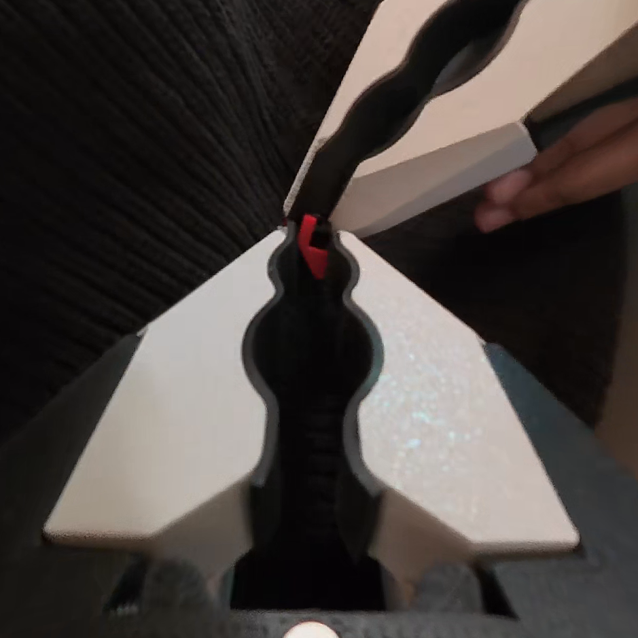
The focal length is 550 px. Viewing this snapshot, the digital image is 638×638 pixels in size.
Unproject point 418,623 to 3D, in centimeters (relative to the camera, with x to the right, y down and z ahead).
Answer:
(1.0, 2.9, 5.5)

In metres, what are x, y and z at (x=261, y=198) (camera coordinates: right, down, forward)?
(-0.016, -0.036, 0.155)

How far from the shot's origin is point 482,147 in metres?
0.13

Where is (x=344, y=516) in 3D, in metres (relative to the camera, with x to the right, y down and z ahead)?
(0.004, 0.027, 0.080)

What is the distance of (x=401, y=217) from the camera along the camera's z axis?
146mm

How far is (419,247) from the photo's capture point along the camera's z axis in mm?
195

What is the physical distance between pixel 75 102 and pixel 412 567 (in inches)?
4.13

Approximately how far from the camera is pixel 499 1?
0.447 feet

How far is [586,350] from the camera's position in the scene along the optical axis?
0.19 m

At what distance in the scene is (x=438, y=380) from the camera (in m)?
0.09

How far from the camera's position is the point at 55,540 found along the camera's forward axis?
2.58 inches

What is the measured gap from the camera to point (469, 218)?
0.20m

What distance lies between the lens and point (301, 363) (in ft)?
0.52
